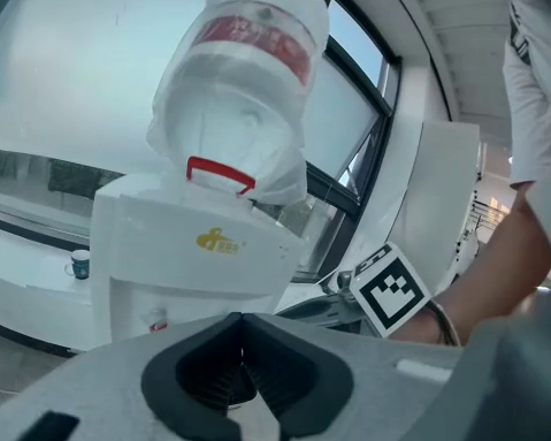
Q: Which is nearer to the camera, would you say: the surface at 147,234 or the small cup?
A: The surface at 147,234
Q: quick q: the surface at 358,229 under 70 cm from the cam?
A: No
Q: Taking depth into account, what's the distance between the surface at 99,319 and the surface at 111,229?
A: About 14.8 cm
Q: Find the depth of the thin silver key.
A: Thin silver key not found
